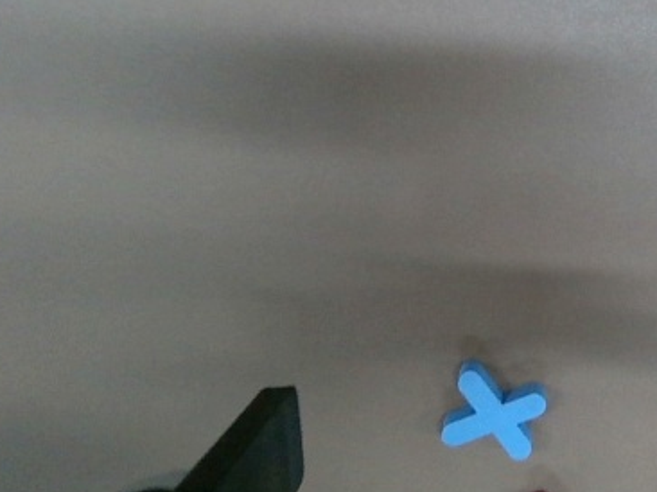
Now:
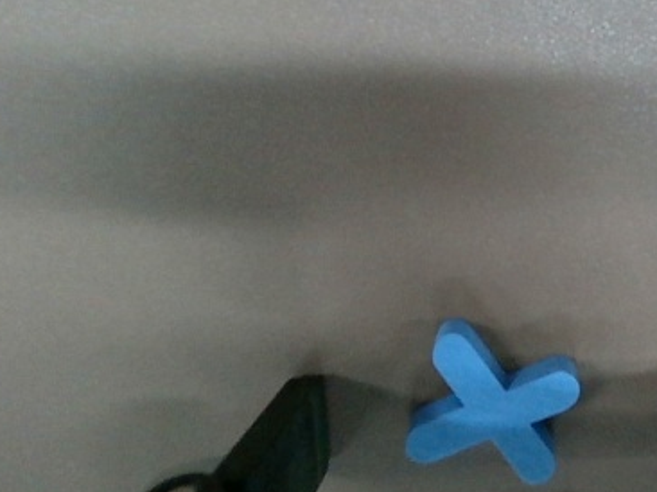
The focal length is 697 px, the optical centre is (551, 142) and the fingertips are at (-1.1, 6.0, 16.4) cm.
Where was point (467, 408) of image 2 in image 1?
[478, 414]
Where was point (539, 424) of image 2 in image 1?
[522, 424]
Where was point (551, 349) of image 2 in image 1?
[531, 378]
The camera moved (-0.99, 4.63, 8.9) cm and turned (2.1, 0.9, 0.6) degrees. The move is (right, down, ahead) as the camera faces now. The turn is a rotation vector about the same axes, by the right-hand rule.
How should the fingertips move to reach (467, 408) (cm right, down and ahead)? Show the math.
Match in image 1: (478, 414)
Lens distortion: small
With the camera's turn undone = (478, 414) rotated by (-2.1, -0.9, -0.6) degrees = (469, 445)
Disparity in y = 445 - 408 = 37 px
Pixels from centre = 445 - 142 = 303 px
Depth = (focal length * move down - pixels from centre * move ahead) / disparity = (697 * 4.63 - 303 * 8.9) / 37 = (3227.11 - 2696.7) / 37 = 530.41 / 37 = 14.3 cm
Right of the camera = (x - centre x) * depth / focal length = (467 - 551) * 14.3 / 697 = -1.7 cm
Down from the camera = (y - centre y) * depth / focal length = (408 - 142) * 14.3 / 697 = 5.5 cm
Offset = (right, down, depth) - fingertips = (-1.7, 5.5, 14.3) - (-1.1, 6.0, 16.4) = (-0.6, -0.5, -2.1) cm
Is that point where the fingertips would close? yes
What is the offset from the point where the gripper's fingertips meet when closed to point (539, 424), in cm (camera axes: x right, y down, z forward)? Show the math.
Match in image 1: (522, 424)
Lens distortion: small
With the camera's turn undone = (522, 424) rotated by (-2.1, -0.9, -0.6) degrees = (514, 455)
Disparity in y = 455 - 424 = 31 px
Pixels from centre = 455 - 142 = 313 px
Depth = (focal length * move down - pixels from centre * move ahead) / disparity = (697 * 4.63 - 313 * 8.9) / 31 = (3227.11 - 2785.7) / 31 = 441.41 / 31 = 14.2 cm
Right of the camera = (x - centre x) * depth / focal length = (539 - 551) * 14.2 / 697 = -0.2 cm
Down from the camera = (y - centre y) * depth / focal length = (424 - 142) * 14.2 / 697 = 5.7 cm
Offset = (right, down, depth) - fingertips = (-0.2, 5.7, 14.2) - (-1.1, 6.0, 16.4) = (0.9, -0.3, -2.2) cm
Is that point where the fingertips would close? yes
